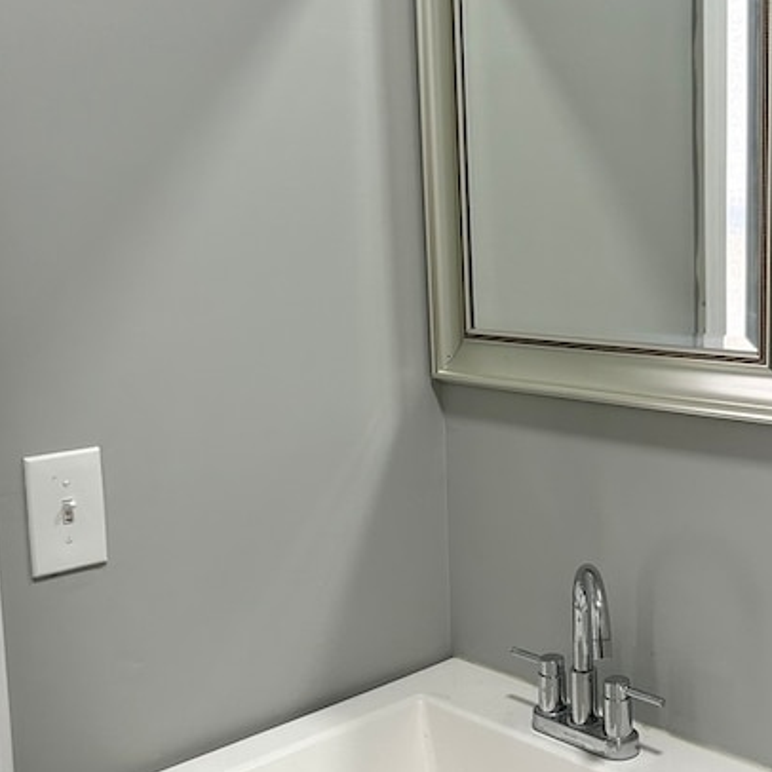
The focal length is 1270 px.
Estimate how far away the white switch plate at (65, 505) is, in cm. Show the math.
Edge pixels: (61, 450), (69, 574)
Real size ≈ 11.9 cm
Size in pixels = √((69 − 61)² + (574 − 450)²) = 124 px
Distance from the camera = focal length × real size ÷ size in pixels = 1270 × 11.9 ÷ 124 = 121.9 cm
